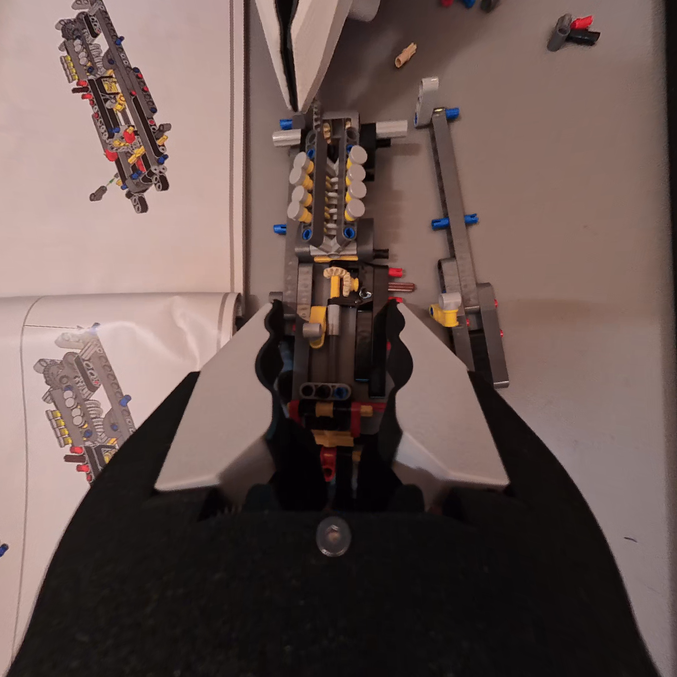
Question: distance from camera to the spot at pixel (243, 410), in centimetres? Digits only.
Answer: 7.9

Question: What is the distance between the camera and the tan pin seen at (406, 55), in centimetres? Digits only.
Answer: 16.5

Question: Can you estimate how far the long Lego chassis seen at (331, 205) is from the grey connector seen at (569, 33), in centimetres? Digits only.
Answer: 17.6

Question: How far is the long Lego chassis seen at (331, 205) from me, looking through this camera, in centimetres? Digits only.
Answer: 13.8

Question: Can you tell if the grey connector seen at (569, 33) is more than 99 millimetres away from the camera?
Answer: yes

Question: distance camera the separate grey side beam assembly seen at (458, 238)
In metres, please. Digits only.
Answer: 0.151

